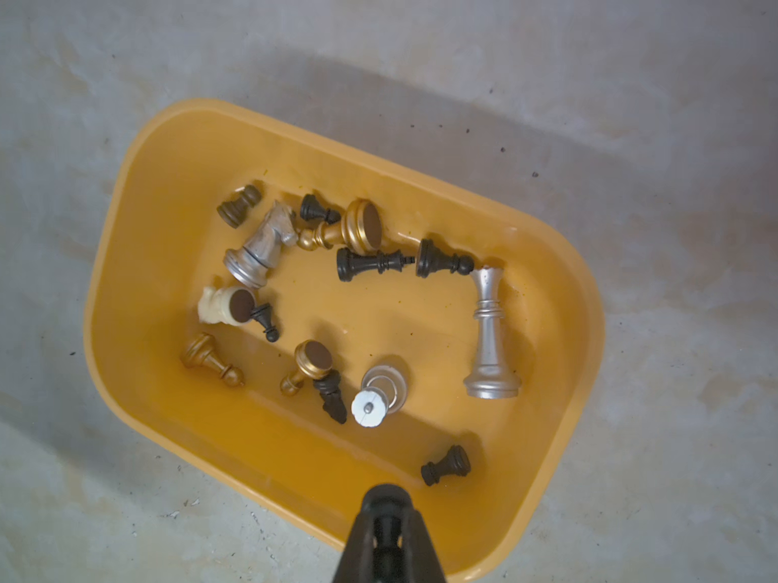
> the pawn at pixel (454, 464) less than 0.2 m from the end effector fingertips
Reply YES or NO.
YES
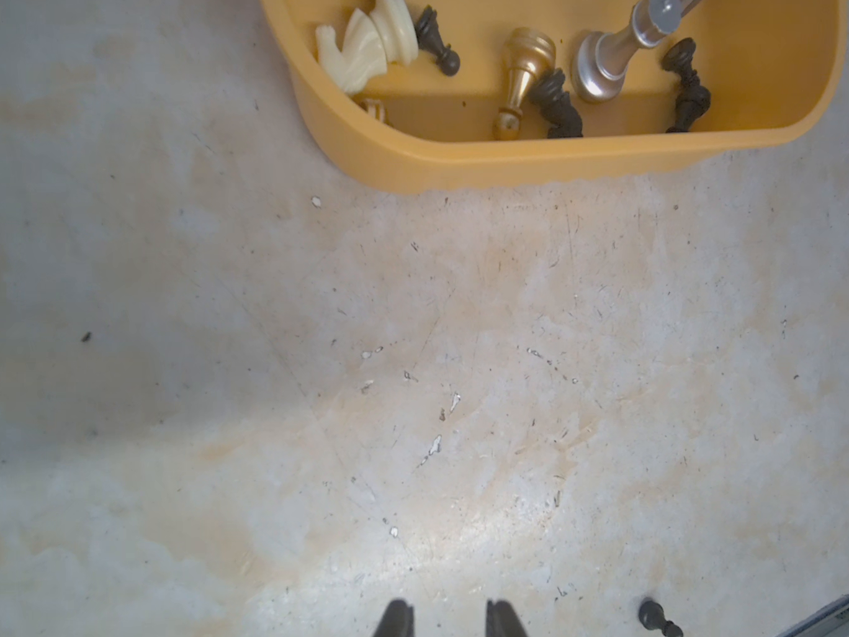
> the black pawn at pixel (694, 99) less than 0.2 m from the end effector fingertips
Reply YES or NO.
NO
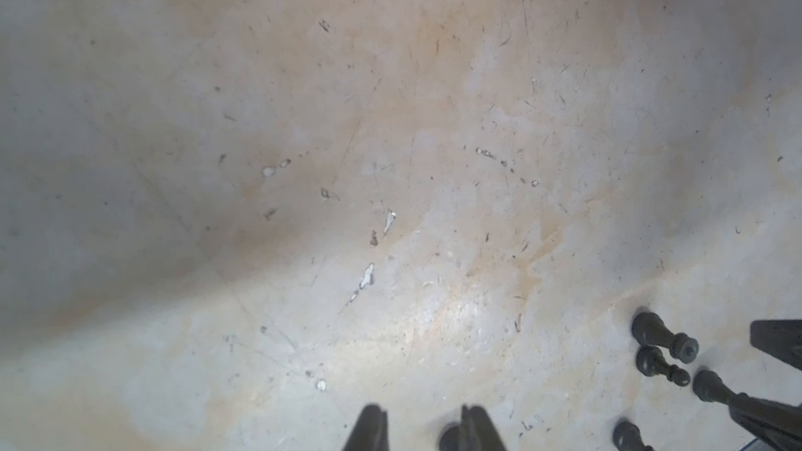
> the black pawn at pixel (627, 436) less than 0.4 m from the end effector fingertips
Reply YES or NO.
YES
